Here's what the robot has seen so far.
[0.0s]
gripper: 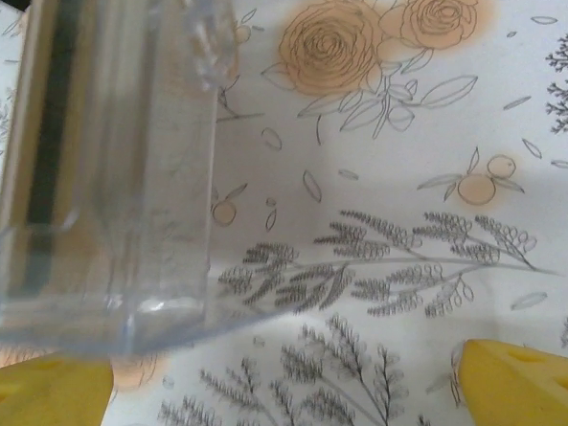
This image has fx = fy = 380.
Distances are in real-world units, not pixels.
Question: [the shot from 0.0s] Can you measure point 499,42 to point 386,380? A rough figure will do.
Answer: 0.12 metres

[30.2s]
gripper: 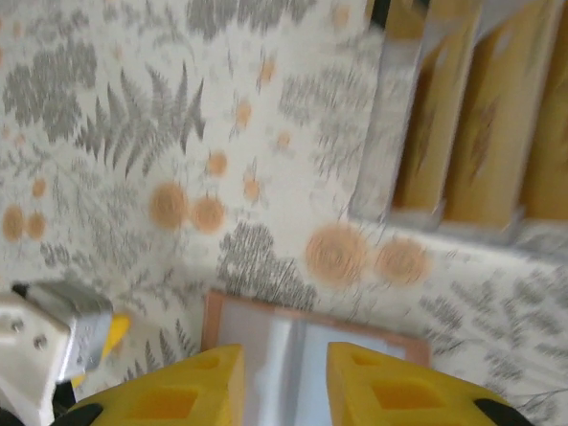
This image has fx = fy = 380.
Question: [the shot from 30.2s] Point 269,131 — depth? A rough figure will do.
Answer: 0.27 metres

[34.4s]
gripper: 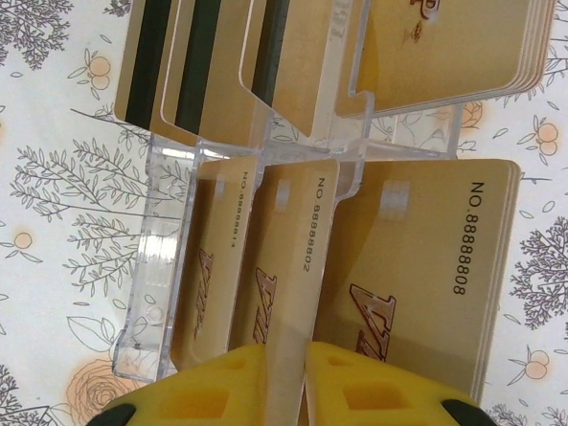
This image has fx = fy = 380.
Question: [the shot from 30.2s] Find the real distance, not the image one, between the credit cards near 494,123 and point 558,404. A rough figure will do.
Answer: 0.15 metres

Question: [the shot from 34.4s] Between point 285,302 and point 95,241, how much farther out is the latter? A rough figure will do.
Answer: 0.08 metres

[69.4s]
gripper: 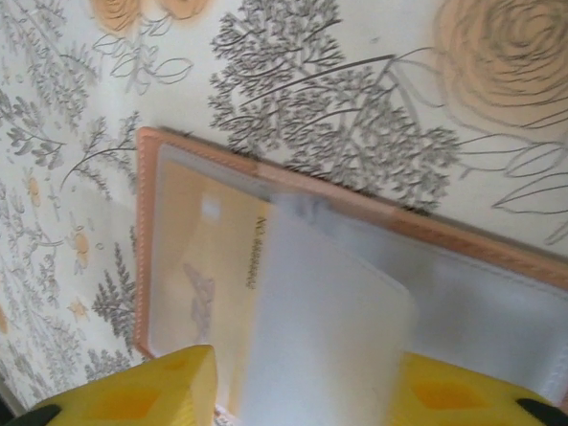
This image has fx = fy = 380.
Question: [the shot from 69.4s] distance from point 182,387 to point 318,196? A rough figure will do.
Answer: 0.06 metres

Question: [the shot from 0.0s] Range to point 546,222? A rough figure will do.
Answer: 0.12 metres

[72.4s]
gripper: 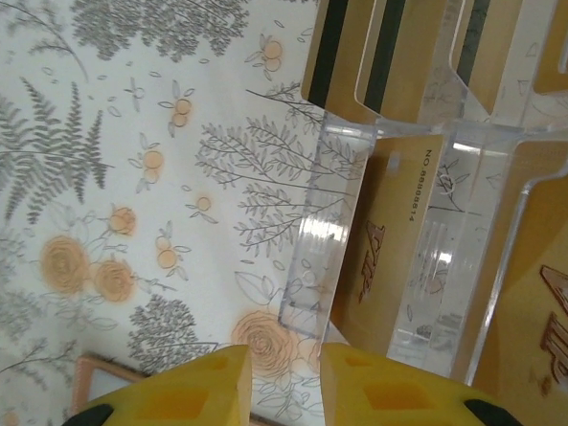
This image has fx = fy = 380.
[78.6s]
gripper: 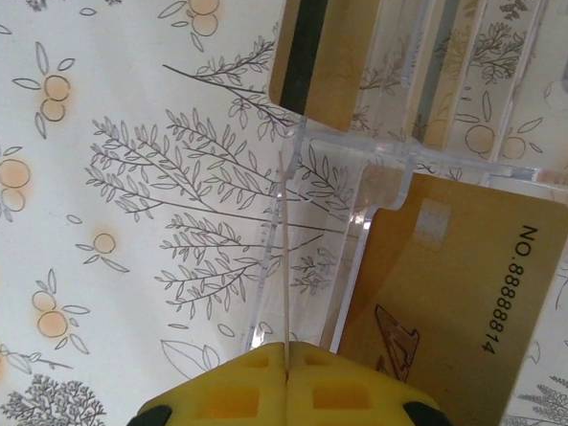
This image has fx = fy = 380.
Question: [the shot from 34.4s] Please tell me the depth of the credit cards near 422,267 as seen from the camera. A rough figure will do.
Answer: 0.09 metres

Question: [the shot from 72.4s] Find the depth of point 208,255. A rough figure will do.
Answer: 0.22 metres

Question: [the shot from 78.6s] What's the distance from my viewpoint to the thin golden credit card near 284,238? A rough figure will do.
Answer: 0.14 metres

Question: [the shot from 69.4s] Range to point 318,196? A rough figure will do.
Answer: 0.11 metres

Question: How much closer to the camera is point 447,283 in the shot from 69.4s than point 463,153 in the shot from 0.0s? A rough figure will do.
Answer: 0.04 metres

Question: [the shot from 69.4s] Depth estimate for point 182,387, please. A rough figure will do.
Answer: 0.07 metres

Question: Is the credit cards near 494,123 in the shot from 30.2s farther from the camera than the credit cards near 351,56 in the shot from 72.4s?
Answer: no

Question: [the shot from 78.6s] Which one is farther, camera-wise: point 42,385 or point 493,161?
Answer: point 42,385

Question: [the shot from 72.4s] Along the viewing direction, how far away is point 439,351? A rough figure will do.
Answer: 0.19 metres

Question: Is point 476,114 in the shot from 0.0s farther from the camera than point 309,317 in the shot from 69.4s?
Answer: yes

